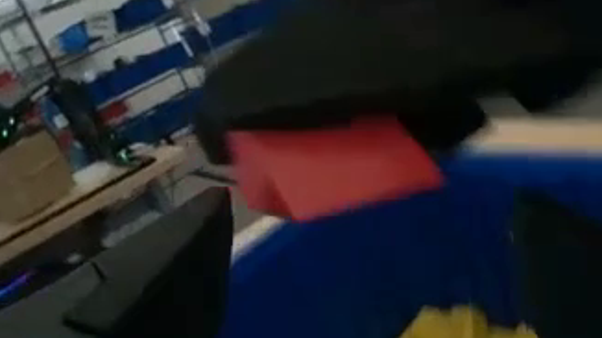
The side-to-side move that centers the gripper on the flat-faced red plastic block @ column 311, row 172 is 13 millimetres left.
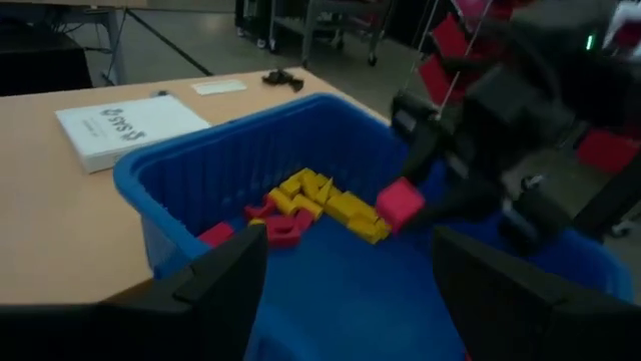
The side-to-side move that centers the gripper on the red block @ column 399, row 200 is 55 millimetres right.
